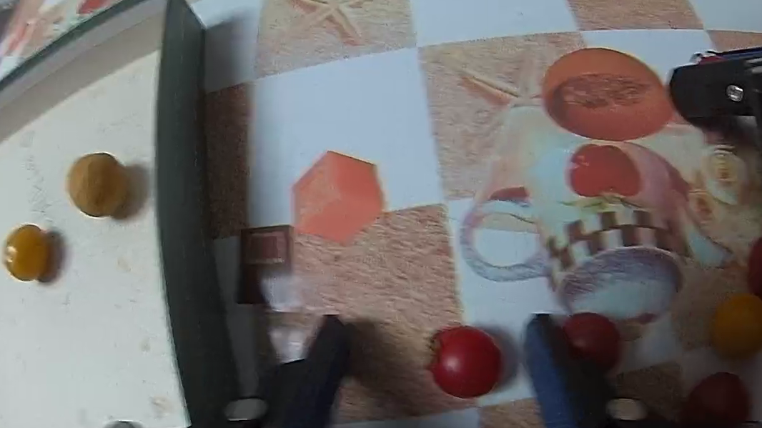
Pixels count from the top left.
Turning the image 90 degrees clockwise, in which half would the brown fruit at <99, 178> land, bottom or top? Top.
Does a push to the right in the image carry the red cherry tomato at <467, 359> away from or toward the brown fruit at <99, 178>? Away from.
